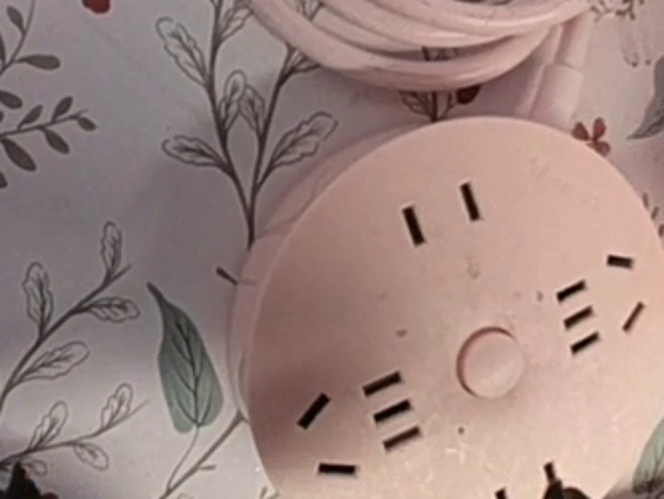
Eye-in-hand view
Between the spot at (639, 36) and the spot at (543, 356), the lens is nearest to the spot at (543, 356).
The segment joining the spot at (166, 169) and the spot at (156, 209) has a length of one centimetre.
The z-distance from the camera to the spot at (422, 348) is thirteen centimetres.
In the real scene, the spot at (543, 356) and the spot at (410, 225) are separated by four centimetres, point to point.
